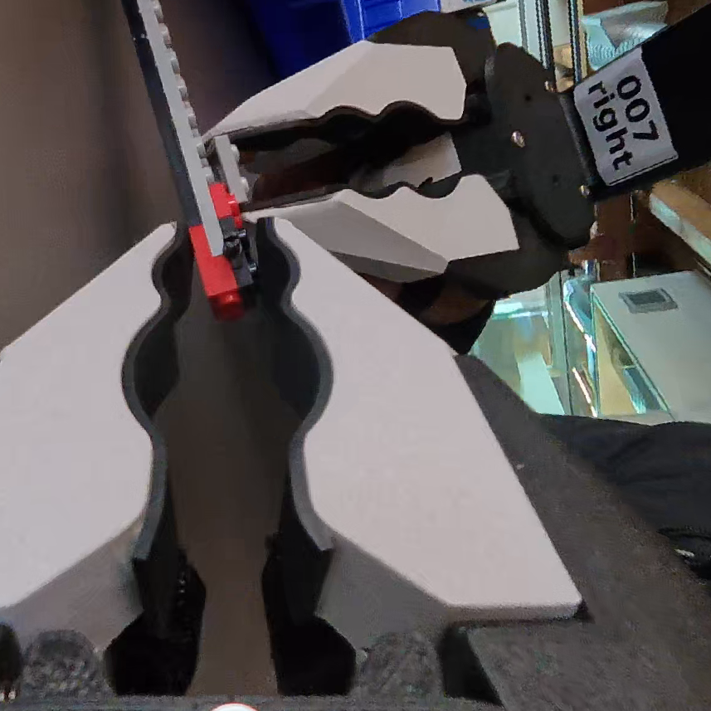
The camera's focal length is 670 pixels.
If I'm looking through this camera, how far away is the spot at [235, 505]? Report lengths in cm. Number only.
24.1
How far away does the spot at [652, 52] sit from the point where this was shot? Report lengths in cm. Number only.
22.8
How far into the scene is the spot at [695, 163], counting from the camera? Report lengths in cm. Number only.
23.4
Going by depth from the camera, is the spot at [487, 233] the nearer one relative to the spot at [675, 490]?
Yes
